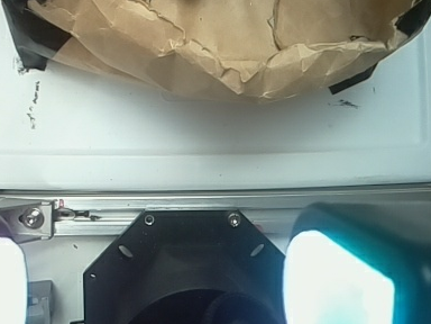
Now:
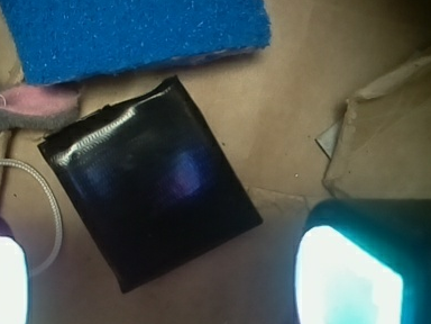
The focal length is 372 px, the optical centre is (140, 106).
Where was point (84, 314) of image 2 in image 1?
[194, 6]
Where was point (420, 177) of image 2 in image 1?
out of view
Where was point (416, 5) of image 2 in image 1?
out of view
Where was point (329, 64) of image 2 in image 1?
out of view
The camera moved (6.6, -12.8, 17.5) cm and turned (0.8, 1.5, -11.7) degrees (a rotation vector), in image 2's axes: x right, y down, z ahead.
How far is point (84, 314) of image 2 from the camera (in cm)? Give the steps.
In image 1: (194, 6)
Lens distortion: too large to triangulate
Depth ≈ 11.2 cm
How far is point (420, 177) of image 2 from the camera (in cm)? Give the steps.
In image 1: out of view, so can't triangulate
Depth ≈ 11.3 cm
